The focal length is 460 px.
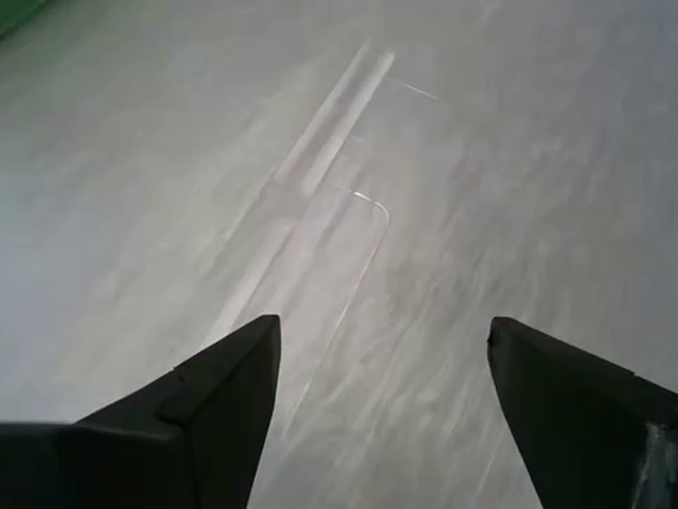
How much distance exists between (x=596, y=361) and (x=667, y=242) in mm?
169

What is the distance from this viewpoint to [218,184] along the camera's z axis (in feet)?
0.65

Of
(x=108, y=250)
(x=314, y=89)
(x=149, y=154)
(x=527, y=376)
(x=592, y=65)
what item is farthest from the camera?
(x=592, y=65)

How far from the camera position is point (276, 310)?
0.571ft

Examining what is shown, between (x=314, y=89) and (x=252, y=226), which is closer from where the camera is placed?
(x=252, y=226)

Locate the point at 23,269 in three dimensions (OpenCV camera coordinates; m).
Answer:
(-0.120, 0.006, 0.170)

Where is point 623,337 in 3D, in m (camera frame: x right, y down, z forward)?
(0.115, 0.033, 0.185)

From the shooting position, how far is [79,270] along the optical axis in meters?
0.17

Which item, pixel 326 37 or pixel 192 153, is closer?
pixel 192 153

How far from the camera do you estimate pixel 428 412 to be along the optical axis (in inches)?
6.43

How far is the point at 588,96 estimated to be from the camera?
248 mm

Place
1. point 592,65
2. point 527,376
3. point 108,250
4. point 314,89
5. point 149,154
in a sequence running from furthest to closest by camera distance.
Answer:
point 592,65, point 314,89, point 149,154, point 108,250, point 527,376

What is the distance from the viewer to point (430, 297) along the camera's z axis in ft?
0.60

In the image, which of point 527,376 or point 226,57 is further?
point 226,57

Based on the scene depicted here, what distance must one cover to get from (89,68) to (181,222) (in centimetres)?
10.1

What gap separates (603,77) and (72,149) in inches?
10.85

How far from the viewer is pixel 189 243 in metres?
0.18

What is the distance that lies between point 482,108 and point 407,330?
0.13 meters

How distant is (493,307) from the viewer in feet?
0.60

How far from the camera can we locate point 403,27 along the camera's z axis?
257 millimetres

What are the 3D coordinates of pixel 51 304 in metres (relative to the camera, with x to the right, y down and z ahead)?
(-0.106, 0.018, 0.165)

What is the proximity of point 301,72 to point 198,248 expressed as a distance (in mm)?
109
